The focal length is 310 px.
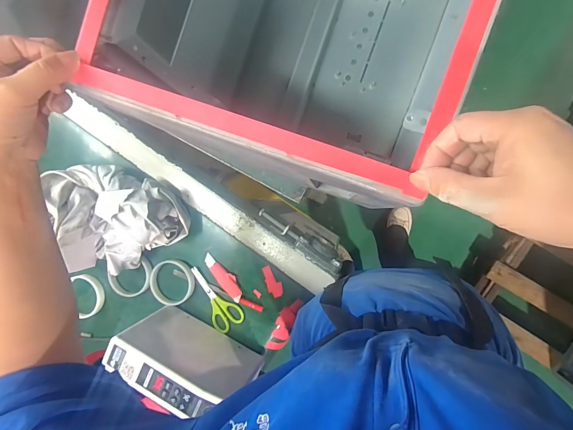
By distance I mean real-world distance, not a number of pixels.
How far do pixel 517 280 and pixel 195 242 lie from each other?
113.3cm

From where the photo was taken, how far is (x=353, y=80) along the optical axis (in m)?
0.527

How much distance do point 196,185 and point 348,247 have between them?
0.862 m

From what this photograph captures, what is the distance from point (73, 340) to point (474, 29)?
0.413m

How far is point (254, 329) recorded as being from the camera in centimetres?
56.7

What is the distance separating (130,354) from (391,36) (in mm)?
643

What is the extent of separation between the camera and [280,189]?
1.803 ft

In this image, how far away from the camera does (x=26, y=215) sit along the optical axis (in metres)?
0.256

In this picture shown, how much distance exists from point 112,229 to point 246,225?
8.72 inches

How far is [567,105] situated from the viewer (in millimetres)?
1127

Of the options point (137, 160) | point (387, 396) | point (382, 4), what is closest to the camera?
point (387, 396)

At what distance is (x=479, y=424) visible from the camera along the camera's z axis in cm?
18.6

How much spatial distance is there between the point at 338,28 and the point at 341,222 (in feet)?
2.783

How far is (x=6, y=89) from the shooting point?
0.223 meters

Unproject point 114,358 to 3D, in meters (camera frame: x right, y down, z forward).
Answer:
(-0.251, 0.209, 0.458)

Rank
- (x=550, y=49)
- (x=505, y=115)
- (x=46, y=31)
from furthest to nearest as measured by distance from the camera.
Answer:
1. (x=550, y=49)
2. (x=46, y=31)
3. (x=505, y=115)

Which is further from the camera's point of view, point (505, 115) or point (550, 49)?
point (550, 49)

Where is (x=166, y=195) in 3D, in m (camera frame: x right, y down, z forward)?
(-0.205, -0.033, 0.536)

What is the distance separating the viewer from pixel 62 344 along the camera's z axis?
0.895ft

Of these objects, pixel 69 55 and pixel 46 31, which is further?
pixel 46 31

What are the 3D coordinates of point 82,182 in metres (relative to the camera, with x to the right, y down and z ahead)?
(-0.355, -0.056, 0.548)

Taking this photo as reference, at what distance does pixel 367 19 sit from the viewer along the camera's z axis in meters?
0.522

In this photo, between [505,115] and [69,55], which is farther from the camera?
[69,55]
